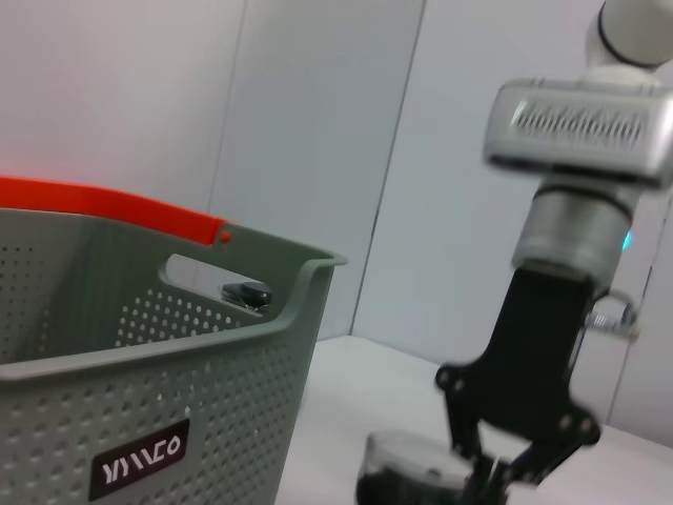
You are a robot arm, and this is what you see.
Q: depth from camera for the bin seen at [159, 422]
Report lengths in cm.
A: Roughly 29.9 cm from the viewpoint.
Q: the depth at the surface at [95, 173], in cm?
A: Looks like 55.3 cm.
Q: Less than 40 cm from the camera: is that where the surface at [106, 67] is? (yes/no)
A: no
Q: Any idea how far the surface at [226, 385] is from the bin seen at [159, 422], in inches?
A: About 1.8 in apart.
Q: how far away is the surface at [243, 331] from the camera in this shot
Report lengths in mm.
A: Maybe 332 mm.
